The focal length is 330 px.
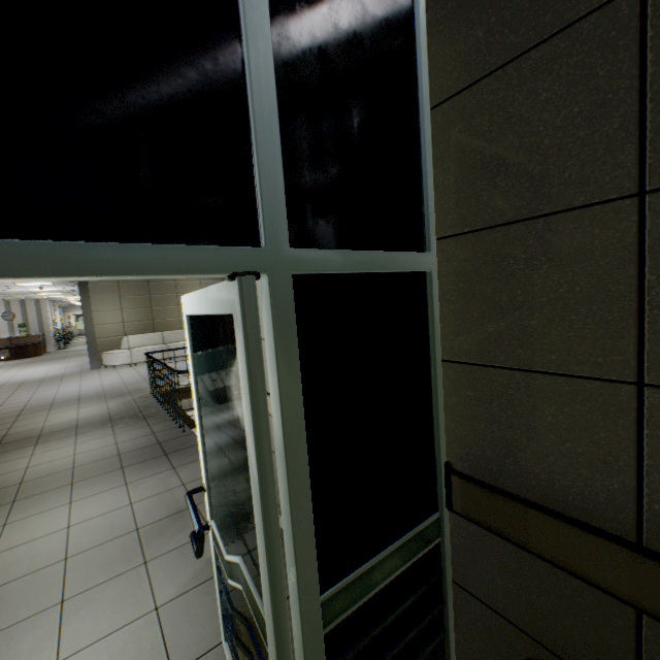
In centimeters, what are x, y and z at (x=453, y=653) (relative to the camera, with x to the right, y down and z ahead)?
(55, 144, 147)

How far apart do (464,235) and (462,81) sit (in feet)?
1.72

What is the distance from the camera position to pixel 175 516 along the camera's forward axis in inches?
122

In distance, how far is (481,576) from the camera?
1.33 metres

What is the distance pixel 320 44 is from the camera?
100cm

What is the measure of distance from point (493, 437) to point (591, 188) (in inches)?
33.5

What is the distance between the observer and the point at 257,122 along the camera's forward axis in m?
0.85

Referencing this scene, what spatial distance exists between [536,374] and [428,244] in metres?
0.60

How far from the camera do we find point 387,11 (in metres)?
1.15

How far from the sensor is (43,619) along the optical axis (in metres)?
2.13

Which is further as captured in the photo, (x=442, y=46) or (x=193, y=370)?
(x=193, y=370)

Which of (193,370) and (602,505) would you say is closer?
(602,505)

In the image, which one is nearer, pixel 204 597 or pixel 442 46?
pixel 442 46

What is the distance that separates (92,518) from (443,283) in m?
3.85

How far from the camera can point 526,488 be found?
3.74ft

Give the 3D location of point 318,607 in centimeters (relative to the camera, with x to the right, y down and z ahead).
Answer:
(-4, 85, 101)

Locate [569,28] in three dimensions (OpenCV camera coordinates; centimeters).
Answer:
(65, -82, 90)

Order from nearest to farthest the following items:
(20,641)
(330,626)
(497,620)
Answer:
(330,626) < (497,620) < (20,641)

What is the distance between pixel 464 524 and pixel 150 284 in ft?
46.9

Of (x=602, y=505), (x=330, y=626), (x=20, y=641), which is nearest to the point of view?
(x=602, y=505)

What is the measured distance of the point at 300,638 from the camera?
100 centimetres

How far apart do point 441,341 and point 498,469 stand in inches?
20.1

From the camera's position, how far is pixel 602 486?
96 centimetres
